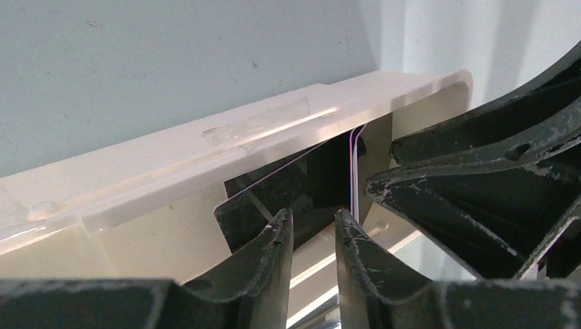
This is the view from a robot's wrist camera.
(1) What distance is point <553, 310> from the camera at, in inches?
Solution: It's 1.2 inches away.
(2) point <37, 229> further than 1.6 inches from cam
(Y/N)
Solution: Y
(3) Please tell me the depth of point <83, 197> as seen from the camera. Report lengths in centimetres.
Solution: That's 11.5 centimetres.
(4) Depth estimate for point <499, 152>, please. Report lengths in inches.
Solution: About 5.1 inches from the camera.
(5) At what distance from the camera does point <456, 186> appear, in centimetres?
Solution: Estimated at 15.0 centimetres.
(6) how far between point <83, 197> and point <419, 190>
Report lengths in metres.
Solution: That's roughly 0.132 metres.
